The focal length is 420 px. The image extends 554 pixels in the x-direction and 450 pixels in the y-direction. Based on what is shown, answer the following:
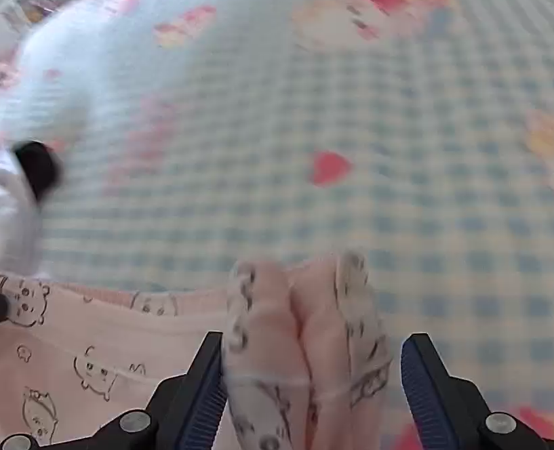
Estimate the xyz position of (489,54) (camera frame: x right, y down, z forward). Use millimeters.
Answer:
(210, -174, 354)

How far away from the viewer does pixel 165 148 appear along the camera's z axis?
17.69 inches

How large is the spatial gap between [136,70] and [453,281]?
565 mm

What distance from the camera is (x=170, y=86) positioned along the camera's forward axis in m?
0.527

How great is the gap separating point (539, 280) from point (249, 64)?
0.401m

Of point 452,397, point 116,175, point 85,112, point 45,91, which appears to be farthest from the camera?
point 45,91

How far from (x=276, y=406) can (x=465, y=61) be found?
0.382 metres

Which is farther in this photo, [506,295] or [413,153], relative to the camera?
[413,153]

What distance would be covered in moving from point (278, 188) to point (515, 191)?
0.186m

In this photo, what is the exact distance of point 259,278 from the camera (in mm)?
120

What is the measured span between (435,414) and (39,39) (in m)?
1.340

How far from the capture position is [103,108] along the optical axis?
0.574m

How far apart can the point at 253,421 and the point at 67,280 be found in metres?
0.343

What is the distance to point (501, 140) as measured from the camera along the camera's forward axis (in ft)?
0.958

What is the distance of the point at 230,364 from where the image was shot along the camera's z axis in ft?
0.339

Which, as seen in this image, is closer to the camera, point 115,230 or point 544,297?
point 544,297

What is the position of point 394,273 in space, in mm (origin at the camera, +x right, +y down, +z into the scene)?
(74, 30, 254)

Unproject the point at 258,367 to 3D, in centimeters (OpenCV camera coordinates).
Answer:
(-0.5, 3.7, 10.3)

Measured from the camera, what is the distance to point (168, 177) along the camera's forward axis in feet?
1.361

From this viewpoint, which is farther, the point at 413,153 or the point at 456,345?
the point at 413,153

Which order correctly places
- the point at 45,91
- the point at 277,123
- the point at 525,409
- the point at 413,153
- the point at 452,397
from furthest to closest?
1. the point at 45,91
2. the point at 277,123
3. the point at 413,153
4. the point at 525,409
5. the point at 452,397

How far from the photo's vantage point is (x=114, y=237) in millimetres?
390

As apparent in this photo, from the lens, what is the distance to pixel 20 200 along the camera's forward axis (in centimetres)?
45.1
